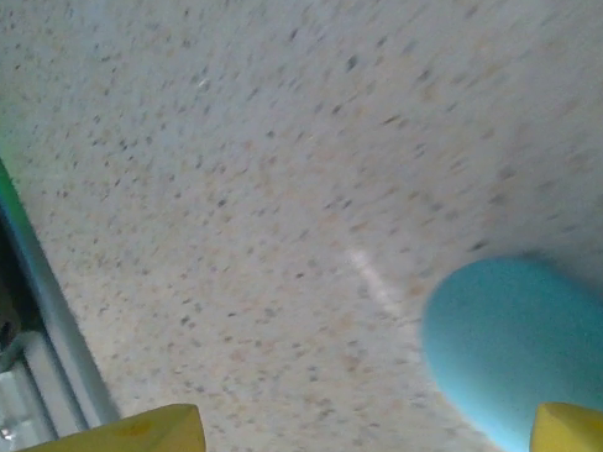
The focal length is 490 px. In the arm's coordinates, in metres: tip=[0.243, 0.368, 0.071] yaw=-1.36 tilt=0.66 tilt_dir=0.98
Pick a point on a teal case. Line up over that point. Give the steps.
Teal case: at (538, 356)
Going straight down, the gripper lands at: (460, 362)
Error right in the image ~ 0.025 m
Error up in the image ~ 0.008 m
Image right, in the arm's axes = (cos(yaw), sin(yaw)) = (cos(-1.36), sin(-1.36)) = (0.209, -0.978)
Image up, in the arm's axes = (-sin(yaw), cos(yaw)) = (0.978, 0.209)
Move = error right * image right + error up * image up = 0.025 * (0.209, -0.978) + 0.008 * (0.978, 0.209) = (0.013, -0.023) m
New position = tip + move = (0.243, 0.368) + (0.013, -0.023) = (0.256, 0.345) m
Length of the move = sqrt(0.013**2 + (-0.023)**2) = 0.026 m
Lined up before the move (within 0.02 m)? 0.026 >= 0.02, so no
